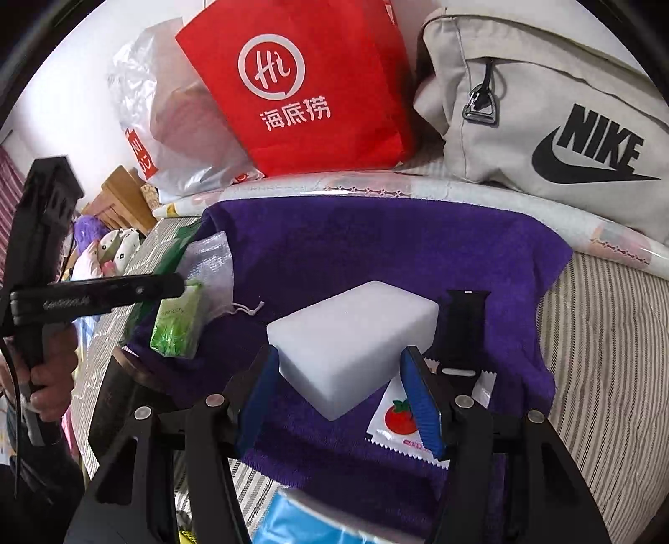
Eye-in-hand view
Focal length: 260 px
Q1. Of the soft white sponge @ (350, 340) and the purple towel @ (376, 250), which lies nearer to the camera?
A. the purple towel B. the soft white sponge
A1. B

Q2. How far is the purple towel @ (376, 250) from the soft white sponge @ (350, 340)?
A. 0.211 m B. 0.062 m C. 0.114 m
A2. C

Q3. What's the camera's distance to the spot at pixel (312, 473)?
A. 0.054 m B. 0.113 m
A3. B

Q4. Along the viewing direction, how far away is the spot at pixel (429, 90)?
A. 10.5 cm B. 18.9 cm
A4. B

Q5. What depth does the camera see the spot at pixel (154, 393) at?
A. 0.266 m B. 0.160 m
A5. B

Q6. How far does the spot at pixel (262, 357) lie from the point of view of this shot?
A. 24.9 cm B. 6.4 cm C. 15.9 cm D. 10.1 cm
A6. D

